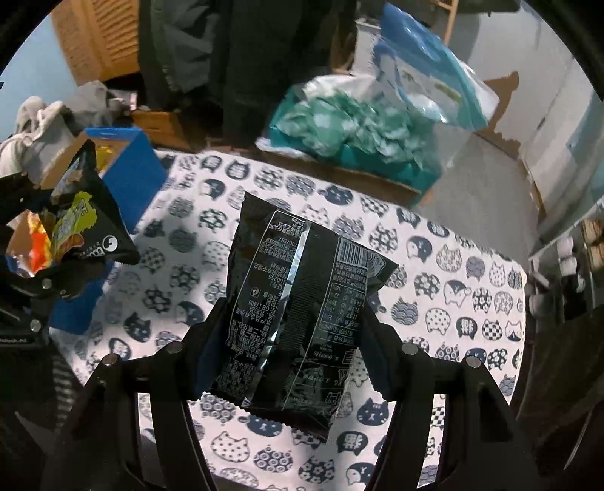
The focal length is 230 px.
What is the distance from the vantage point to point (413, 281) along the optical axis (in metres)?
0.280

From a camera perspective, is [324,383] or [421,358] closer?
[421,358]

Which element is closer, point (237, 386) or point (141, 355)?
point (237, 386)

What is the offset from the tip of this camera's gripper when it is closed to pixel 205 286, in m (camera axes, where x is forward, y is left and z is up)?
(0.146, 0.111, -0.016)

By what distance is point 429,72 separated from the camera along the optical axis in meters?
0.231

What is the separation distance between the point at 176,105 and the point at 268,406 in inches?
29.72

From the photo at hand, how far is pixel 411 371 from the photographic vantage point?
6.1 cm

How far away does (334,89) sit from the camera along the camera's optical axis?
16.69 inches

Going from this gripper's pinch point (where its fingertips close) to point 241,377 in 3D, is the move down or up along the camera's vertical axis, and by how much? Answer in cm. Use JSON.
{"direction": "down", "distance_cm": 2.1}

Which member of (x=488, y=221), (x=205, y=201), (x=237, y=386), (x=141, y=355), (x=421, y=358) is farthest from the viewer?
(x=488, y=221)

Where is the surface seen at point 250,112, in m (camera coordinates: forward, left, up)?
(0.378, 0.079, 0.245)

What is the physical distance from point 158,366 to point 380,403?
0.264 metres

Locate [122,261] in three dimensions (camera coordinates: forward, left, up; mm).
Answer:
(121, 110, -11)

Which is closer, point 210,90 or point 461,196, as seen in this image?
point 210,90

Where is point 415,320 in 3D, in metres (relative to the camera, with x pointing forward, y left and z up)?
(0.261, -0.159, -0.099)

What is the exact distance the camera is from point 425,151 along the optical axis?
33.5 cm

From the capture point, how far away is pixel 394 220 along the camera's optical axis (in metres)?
0.298

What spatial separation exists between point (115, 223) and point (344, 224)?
264mm

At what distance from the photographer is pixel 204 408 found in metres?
0.204

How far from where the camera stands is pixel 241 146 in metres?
0.444

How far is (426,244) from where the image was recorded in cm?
28.7

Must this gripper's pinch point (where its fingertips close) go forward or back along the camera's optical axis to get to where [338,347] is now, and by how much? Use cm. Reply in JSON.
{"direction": "back", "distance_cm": 3.5}

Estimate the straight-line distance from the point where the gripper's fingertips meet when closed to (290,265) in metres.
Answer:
0.040

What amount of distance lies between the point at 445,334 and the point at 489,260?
136 mm

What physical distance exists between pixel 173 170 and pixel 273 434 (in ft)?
1.363

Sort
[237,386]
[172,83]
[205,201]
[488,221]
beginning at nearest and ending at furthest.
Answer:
[237,386] < [205,201] < [172,83] < [488,221]

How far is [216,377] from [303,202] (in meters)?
0.264
